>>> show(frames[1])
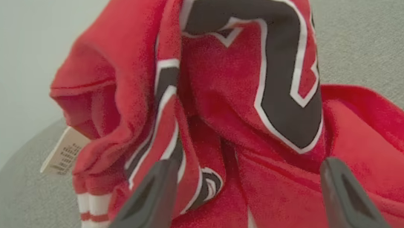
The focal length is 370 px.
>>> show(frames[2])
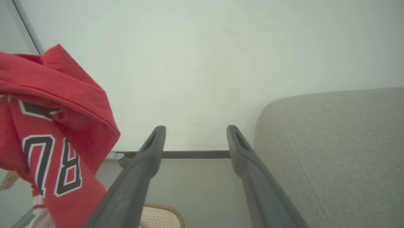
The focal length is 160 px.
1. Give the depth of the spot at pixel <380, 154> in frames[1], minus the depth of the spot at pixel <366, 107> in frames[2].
-20.1 cm
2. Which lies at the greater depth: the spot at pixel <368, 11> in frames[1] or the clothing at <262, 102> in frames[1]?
the spot at pixel <368, 11> in frames[1]
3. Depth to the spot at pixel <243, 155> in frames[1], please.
13.3 cm
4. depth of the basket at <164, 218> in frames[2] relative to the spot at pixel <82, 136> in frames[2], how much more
26.9 cm
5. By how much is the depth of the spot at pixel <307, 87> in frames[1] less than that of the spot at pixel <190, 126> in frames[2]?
58.6 cm
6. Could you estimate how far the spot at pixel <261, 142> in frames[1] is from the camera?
13.1 cm
